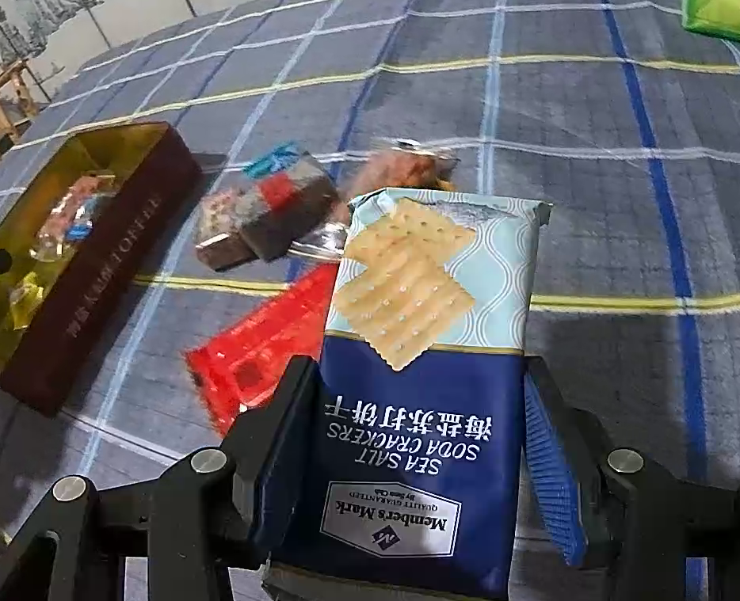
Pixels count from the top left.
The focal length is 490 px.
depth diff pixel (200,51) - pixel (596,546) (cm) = 48.9
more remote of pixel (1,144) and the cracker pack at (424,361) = pixel (1,144)
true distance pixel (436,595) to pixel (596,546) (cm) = 3.9
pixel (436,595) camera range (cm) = 8.7
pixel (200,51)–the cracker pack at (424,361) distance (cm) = 60.2
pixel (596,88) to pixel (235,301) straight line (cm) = 28.0
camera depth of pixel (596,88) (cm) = 29.2
